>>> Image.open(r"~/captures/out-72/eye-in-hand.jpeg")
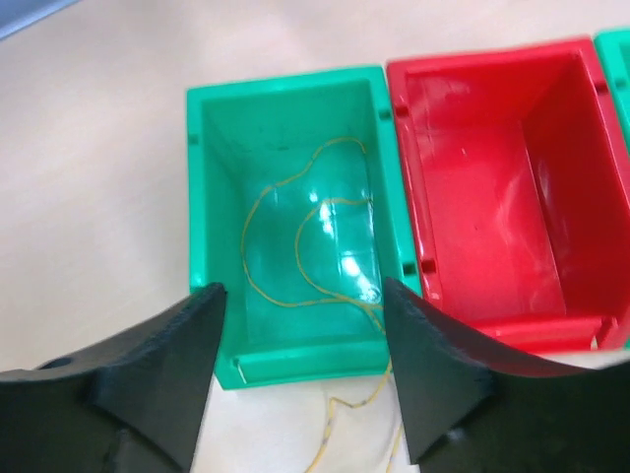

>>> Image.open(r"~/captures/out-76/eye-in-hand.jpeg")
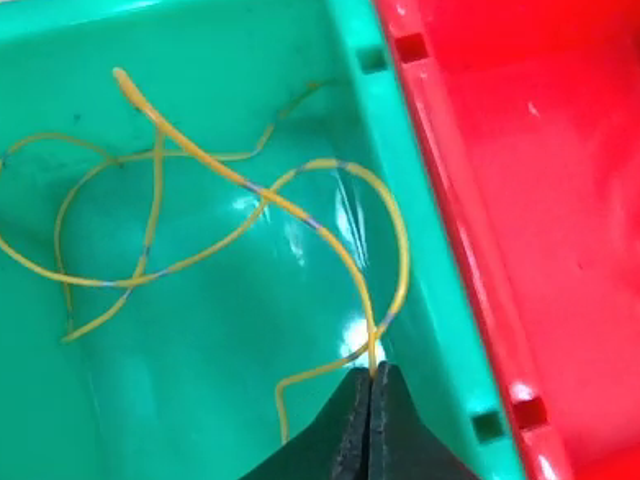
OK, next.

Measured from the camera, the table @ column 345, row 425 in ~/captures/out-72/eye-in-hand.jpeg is 25.8 centimeters away.
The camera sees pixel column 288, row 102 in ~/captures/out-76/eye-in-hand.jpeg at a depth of 21.5 centimeters.
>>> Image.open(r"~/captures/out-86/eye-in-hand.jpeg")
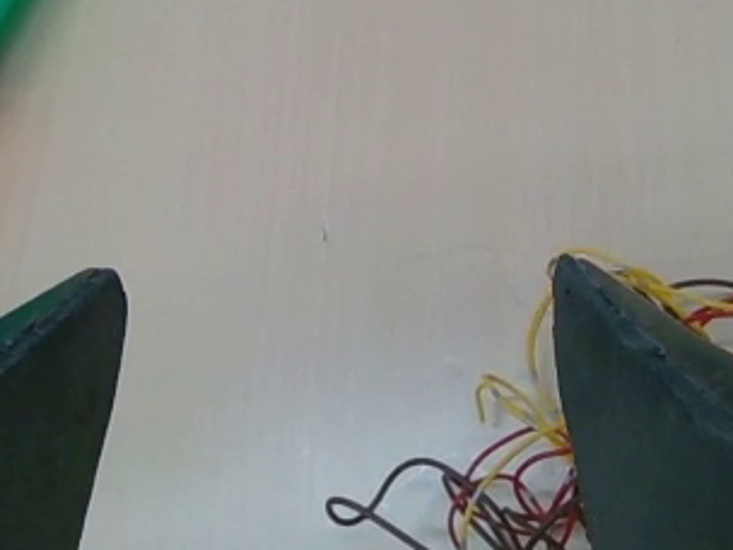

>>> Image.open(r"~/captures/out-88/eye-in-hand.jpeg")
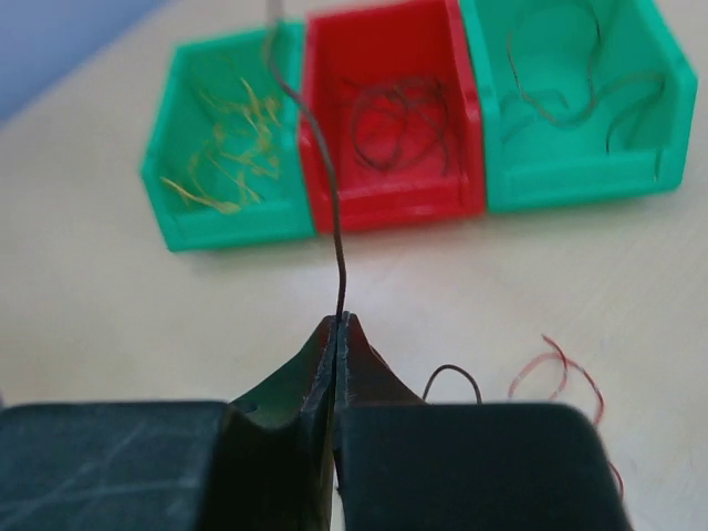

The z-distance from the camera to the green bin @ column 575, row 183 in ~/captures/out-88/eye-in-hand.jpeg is 27.6 centimeters.
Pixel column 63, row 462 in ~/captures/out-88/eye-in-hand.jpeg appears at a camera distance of 3.1 centimeters.
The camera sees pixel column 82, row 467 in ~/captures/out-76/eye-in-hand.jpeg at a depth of 19.2 centimeters.
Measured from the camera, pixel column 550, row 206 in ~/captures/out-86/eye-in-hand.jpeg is 30.5 centimeters away.
